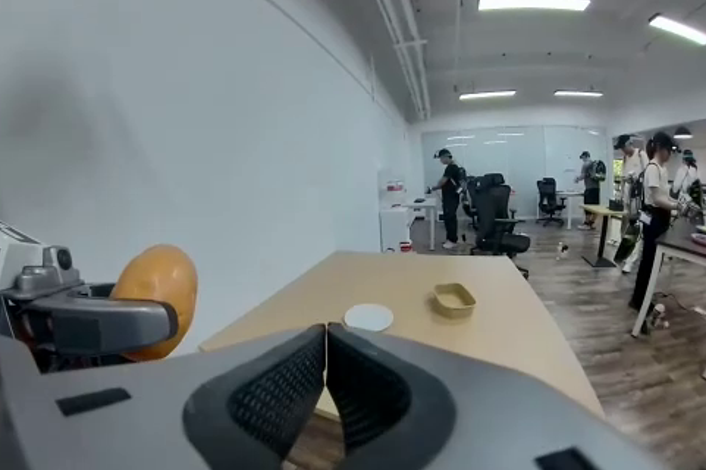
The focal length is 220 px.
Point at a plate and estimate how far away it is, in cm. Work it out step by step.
Location: (369, 316)
Endpoints: (342, 317), (394, 317)
Apparent size = 394 - 342 = 52 px
Actual size ≈ 15.8 cm
Depth = focal length · actual size / apparent size = 220 · 15.8 / 52 = 66.8 cm
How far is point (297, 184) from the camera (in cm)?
102.4
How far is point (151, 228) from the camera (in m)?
0.46
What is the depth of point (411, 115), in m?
4.88
